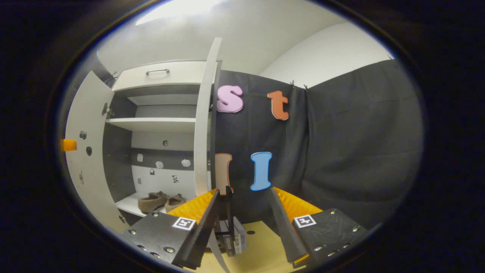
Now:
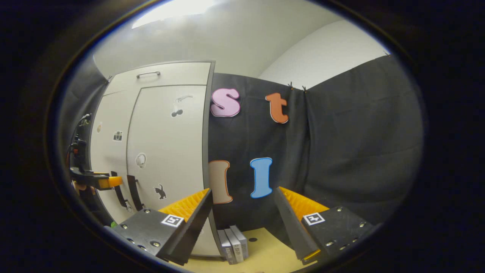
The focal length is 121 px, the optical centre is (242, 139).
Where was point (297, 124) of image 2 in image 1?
[297, 121]
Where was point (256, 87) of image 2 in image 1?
[259, 85]
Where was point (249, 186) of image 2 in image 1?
[249, 179]
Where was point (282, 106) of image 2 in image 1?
[284, 103]
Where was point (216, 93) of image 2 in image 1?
[221, 90]
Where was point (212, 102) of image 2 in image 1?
[217, 98]
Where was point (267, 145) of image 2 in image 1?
[267, 140]
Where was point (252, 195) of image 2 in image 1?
[252, 187]
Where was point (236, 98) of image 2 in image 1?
[240, 95]
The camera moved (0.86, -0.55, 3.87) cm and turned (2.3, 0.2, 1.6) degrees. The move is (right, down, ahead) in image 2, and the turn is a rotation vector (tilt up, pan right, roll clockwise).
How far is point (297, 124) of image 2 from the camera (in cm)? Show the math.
Match in image 1: (297, 121)
Lens distortion: small
Without the rotation = (297, 121) rotated by (-2.3, -0.2, -1.6) degrees = (296, 124)
Disparity in x = 296 − 297 = -1 px, too small to triangulate
Estimated depth ≈ 85.2 cm
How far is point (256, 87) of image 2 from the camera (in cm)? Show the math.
Match in image 1: (259, 85)
Lens distortion: too large to triangulate
Estimated depth ≈ 82.9 cm
